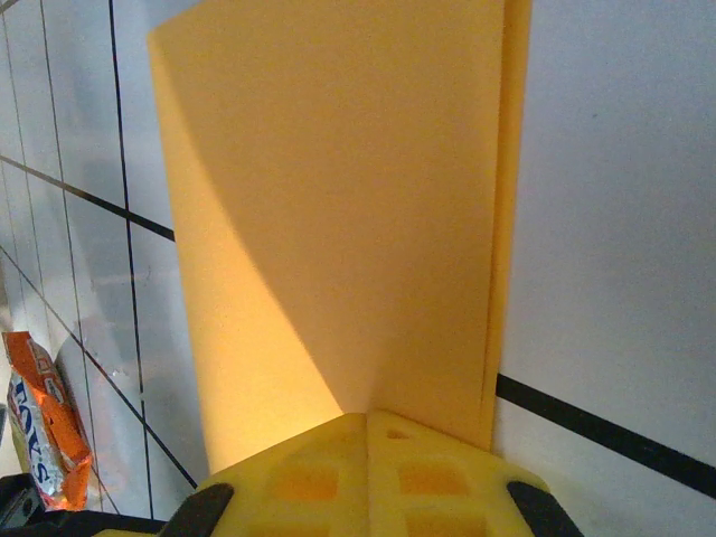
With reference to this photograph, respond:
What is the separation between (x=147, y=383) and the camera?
194mm

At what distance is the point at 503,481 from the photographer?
0.063 metres

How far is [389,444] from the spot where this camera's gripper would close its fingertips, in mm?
20

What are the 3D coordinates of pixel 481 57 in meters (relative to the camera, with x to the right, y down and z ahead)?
(0.017, -0.030, 0.061)

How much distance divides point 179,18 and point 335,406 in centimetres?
10.7

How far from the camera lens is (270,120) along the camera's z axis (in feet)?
0.314

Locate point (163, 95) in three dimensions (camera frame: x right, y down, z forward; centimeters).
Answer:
(-5.7, -5.2, 12.8)

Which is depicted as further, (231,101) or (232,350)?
(232,350)

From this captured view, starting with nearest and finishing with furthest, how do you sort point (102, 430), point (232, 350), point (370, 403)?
point (370, 403), point (232, 350), point (102, 430)

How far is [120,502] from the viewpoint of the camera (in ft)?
0.895

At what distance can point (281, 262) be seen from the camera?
0.335 feet

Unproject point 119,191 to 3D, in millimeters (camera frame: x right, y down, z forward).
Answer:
(-95, -33, 175)

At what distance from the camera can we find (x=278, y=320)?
108 millimetres

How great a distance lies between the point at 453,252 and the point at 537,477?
0.036 metres

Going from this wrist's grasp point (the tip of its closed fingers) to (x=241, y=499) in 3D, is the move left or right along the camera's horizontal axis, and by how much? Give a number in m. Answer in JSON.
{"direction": "left", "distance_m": 0.018}

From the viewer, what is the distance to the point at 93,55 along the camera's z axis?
6.66 inches

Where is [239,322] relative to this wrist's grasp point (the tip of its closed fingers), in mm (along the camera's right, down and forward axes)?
(-34, -21, 28)

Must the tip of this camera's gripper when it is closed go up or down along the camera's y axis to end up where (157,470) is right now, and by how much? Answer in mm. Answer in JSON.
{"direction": "down", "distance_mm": 58}

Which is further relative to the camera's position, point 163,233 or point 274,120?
point 163,233

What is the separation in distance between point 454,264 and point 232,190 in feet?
0.214

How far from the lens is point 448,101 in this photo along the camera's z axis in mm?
66

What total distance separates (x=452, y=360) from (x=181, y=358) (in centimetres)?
11.8

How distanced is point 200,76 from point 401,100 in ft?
0.216

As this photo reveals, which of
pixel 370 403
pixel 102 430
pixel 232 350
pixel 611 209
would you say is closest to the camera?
pixel 611 209

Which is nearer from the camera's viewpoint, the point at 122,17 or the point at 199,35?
the point at 199,35

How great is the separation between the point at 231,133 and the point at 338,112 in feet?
0.123

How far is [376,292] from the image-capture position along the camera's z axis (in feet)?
0.274
